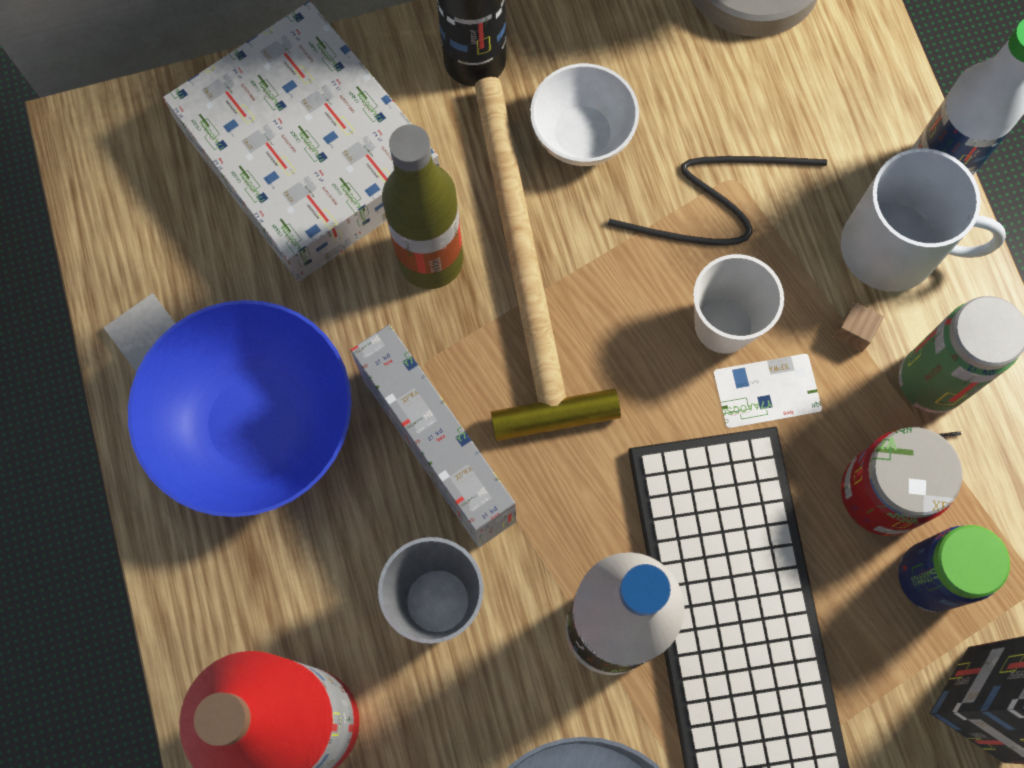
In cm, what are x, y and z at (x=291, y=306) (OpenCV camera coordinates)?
(-19.9, -7.0, 112.8)

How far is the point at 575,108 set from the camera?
1.175 m

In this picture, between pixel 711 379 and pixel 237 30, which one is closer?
pixel 711 379

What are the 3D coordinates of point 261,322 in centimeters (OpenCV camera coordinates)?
(-21.7, -5.3, 108.4)

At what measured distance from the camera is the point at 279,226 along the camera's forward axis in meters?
1.087

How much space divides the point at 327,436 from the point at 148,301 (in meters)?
0.213

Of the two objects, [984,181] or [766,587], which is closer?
[766,587]

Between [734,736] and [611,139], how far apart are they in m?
0.542

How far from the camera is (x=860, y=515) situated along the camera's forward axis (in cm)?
104.5

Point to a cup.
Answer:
[430, 590]

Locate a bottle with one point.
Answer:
(422, 212)

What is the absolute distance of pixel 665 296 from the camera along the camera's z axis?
1.128 metres

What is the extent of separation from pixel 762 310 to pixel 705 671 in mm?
312

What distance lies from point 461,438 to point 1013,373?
500 mm

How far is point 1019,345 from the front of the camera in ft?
3.156

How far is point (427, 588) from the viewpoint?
3.462 ft

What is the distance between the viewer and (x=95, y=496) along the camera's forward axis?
1.814 m

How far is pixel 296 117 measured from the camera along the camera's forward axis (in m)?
1.115

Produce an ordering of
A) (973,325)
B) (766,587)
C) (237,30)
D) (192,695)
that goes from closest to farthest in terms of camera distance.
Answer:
(192,695)
(973,325)
(766,587)
(237,30)
